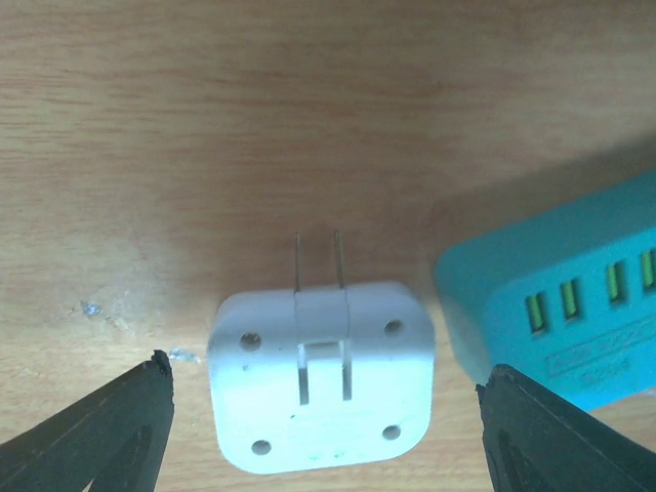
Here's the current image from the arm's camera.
After a vertical cut through the gripper's center, which piece, right or left, should I keep to hold on to the teal power strip at column 547, row 296? Answer in JSON.
Answer: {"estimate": "right"}
Judging by the camera image, is 'the gripper is not to the left of the teal power strip at column 547, row 296' false or true? Answer in JSON.
Answer: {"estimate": "false"}
